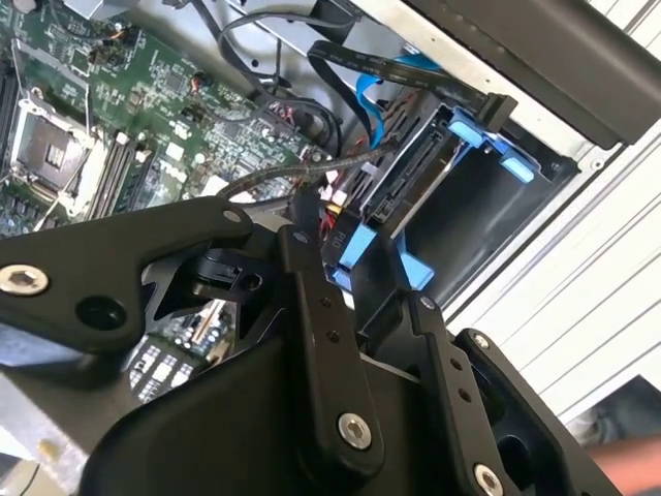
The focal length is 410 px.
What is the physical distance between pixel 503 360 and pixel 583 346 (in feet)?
1.22

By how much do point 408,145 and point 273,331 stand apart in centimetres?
14.1

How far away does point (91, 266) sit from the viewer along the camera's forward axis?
0.242ft

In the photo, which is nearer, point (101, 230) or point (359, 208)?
point (101, 230)

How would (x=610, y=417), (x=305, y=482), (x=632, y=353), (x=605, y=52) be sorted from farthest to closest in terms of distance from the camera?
(x=610, y=417)
(x=632, y=353)
(x=605, y=52)
(x=305, y=482)

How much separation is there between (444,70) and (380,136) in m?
0.08

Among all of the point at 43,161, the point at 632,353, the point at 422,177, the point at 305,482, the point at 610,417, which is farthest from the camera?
the point at 610,417

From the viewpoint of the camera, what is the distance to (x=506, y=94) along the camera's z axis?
169 millimetres

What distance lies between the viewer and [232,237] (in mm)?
107

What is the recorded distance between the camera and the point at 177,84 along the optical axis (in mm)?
332

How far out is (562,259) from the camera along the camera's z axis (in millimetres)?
376

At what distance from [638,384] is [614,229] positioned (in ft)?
1.64

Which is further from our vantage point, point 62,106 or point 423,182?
point 62,106

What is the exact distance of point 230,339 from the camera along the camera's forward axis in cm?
43.8

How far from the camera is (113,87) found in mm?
340

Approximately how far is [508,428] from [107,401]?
0.09m

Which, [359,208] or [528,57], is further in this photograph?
[359,208]

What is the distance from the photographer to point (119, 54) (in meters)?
0.33

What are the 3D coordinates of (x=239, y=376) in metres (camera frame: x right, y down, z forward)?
(-0.016, 0.024, 0.074)

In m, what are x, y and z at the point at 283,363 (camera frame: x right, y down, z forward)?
(-0.009, 0.023, 0.081)

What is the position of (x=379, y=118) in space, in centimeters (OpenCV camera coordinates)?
(2.9, -7.3, 23.4)

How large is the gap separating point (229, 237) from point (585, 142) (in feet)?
0.52

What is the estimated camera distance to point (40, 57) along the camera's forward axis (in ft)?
1.00
